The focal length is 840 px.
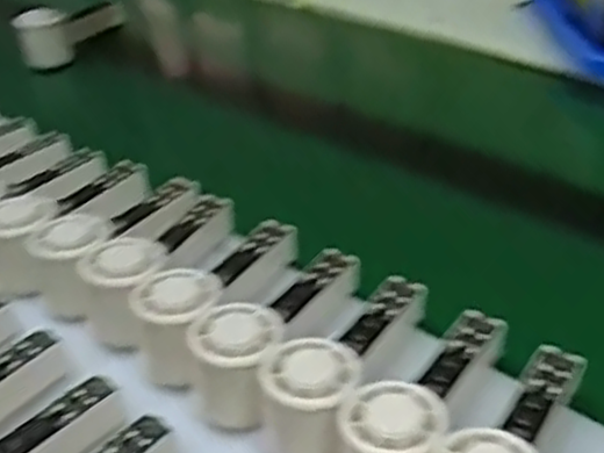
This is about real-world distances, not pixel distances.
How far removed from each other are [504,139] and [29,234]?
60.3 cm

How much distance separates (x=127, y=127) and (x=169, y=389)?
2.331 ft

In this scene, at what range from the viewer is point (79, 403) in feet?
1.705

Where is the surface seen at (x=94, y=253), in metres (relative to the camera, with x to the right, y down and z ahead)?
(-0.141, 0.019, 0.591)

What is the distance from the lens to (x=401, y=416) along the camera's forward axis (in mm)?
442

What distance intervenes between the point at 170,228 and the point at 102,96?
1.754 ft

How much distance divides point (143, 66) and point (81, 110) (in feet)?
0.353

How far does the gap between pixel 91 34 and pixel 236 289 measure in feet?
1.869

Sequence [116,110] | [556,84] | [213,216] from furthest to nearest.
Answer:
[116,110] → [556,84] → [213,216]

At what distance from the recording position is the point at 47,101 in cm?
108.5

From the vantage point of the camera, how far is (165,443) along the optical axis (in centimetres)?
49.1

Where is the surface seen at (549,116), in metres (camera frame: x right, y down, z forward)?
(0.288, -0.128, 0.959)

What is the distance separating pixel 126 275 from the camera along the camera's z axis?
0.559 m

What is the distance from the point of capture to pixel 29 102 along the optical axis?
1.073 m

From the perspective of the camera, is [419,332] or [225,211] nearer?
[419,332]

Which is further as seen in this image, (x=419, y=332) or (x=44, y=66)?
(x=44, y=66)

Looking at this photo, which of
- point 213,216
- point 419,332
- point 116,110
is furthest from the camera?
point 116,110

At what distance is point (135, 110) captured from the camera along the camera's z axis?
1.196 meters

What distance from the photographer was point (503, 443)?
1.378 feet

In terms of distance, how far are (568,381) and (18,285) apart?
42.4 centimetres

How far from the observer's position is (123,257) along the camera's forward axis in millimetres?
586

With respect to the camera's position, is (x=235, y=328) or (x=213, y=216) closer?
(x=235, y=328)

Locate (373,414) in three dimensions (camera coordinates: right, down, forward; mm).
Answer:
(38, 99, 443)
